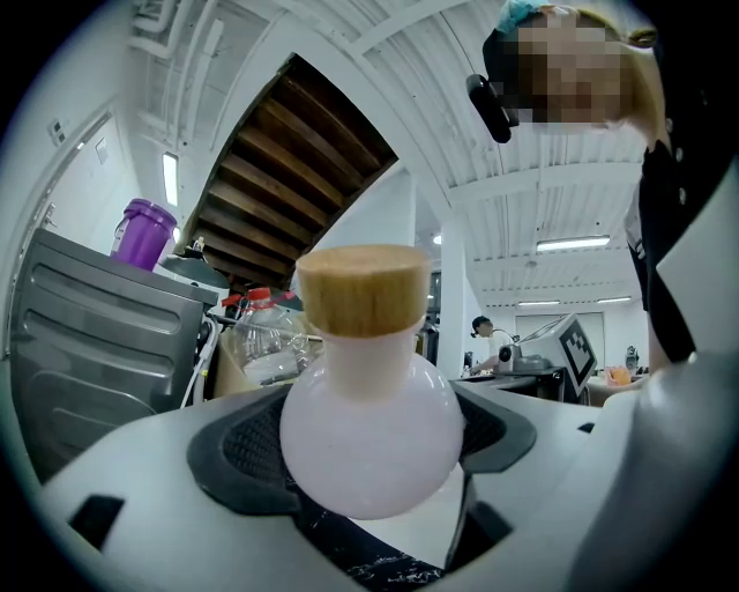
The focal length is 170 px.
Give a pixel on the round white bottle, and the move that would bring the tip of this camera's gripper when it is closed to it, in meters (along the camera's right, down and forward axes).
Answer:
(373, 434), offset (-0.006, 0.001, -0.051)

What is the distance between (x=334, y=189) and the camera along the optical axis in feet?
5.38

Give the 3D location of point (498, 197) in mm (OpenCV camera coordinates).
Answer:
(1629, -1270, 1724)

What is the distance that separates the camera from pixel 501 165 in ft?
4.33

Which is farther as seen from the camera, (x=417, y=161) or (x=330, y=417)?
(x=417, y=161)

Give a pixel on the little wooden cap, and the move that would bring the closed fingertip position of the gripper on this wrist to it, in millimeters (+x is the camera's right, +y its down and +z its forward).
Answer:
[360, 289], offset (-10, -56, -61)

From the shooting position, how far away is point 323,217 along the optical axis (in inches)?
72.05

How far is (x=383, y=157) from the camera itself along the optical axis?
150.7cm

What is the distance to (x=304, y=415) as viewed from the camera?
66 mm

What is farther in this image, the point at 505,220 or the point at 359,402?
the point at 505,220

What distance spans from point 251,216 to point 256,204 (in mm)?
145

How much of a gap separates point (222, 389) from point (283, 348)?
0.21 meters

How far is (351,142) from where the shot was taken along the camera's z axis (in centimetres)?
126.3

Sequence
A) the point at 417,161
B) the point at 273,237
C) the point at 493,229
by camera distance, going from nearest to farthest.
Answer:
the point at 417,161 → the point at 273,237 → the point at 493,229

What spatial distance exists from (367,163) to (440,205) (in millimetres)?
943

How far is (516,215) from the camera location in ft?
6.21

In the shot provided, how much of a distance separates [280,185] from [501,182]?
2.30 m

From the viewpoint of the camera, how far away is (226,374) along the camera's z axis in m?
0.36

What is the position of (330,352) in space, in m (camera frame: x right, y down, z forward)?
(-0.014, 0.020, 0.063)
